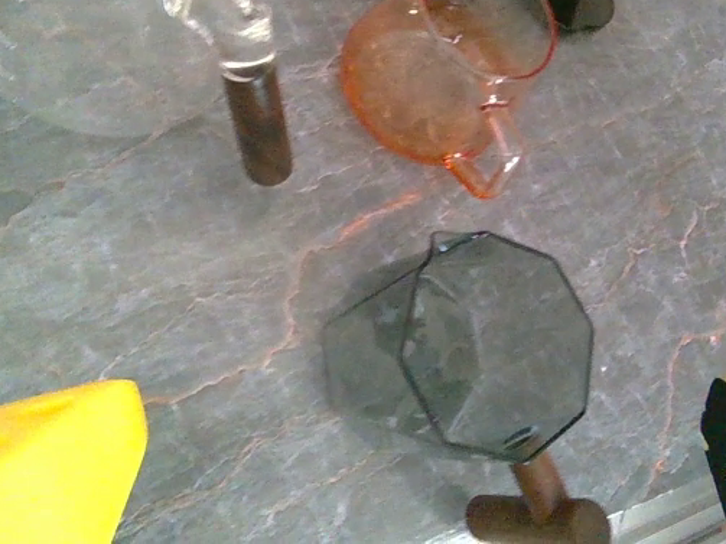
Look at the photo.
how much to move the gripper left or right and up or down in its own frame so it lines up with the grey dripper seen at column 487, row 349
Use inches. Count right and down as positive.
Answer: (0.9, 2.6)
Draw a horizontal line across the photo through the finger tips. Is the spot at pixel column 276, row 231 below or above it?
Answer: above
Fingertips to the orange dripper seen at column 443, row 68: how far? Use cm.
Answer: 18.5
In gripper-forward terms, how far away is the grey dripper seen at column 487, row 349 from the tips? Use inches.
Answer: 3.6
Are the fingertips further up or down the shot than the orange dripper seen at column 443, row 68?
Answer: down
